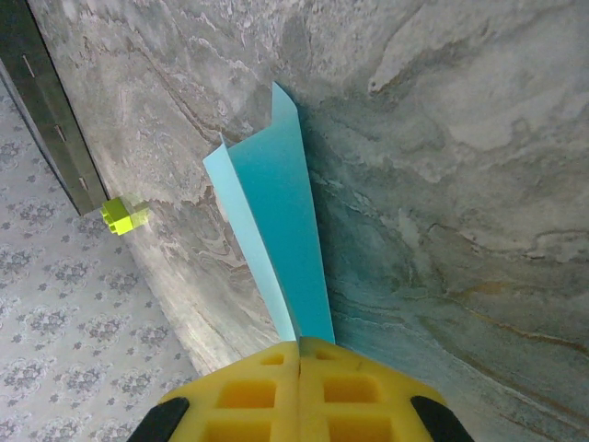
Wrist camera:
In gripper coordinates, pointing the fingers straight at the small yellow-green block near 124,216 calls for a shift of 20.4 centimetres to the left and 10.5 centimetres down.
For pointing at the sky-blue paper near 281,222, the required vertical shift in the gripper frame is up.
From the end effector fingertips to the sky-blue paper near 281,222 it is 4.0 centimetres.
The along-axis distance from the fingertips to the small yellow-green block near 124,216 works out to 31.9 centimetres.
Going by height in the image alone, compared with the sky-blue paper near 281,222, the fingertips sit lower.
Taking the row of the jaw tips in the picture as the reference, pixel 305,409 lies below it.
